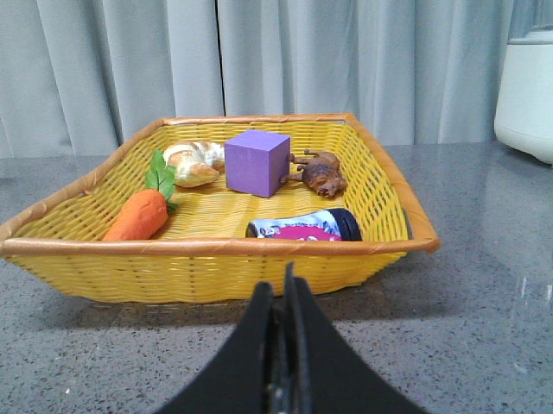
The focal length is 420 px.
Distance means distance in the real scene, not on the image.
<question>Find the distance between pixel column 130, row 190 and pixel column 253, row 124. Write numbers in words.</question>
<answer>eight inches</answer>
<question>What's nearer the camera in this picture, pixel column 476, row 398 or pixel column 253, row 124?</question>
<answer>pixel column 476, row 398</answer>
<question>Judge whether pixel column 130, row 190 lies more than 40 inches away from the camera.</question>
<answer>no</answer>
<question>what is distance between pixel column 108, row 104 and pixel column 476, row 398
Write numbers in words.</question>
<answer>twenty-eight inches</answer>
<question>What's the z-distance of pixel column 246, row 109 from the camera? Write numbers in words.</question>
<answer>thirty inches</answer>
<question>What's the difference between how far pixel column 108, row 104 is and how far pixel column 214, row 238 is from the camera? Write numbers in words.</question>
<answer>twenty inches</answer>
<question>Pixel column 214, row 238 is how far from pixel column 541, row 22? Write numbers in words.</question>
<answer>twenty-eight inches</answer>
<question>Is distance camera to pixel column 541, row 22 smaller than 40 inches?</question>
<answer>yes</answer>
